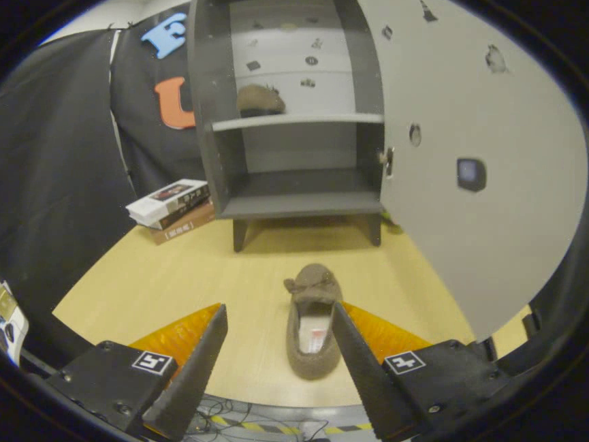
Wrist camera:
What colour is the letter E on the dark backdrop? The letter E is blue.
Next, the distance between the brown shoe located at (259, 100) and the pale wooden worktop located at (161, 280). 508mm
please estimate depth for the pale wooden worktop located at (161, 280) 434mm
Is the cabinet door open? Yes, it is open.
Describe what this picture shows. A two-fingered gripper is positioned around a brown shoe on a pale wooden table, in front of an open grey cabinet with another shoe on its shelf and a stack of books beside it.
